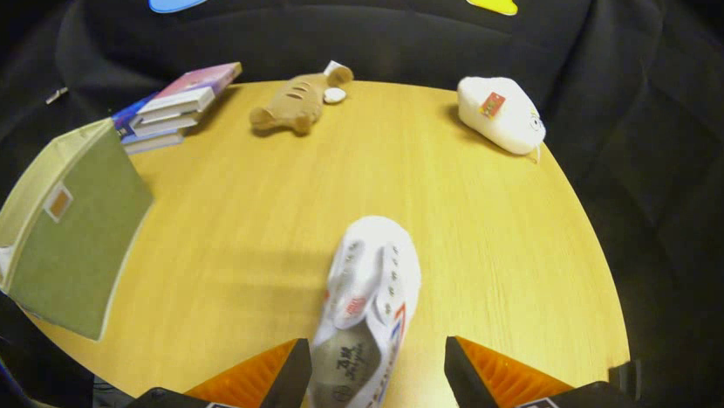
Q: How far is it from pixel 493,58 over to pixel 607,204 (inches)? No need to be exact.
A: 23in or so.
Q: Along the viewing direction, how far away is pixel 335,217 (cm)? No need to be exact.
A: Maybe 36cm.
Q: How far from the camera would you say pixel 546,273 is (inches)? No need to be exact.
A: That's 12in.
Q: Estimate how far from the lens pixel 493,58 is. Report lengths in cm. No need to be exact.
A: The depth is 65cm.
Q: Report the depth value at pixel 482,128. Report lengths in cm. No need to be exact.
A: Looks like 46cm.
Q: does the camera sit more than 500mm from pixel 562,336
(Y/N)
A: N.
